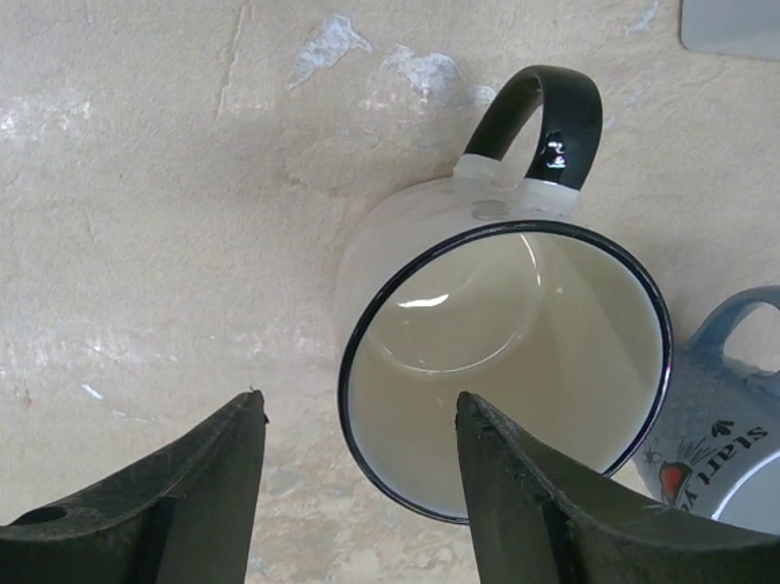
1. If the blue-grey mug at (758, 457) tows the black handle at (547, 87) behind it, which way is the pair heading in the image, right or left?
Right.
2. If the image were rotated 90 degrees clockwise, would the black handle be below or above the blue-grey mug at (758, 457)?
Above.
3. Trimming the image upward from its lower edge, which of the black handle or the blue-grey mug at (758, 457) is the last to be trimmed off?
The black handle.
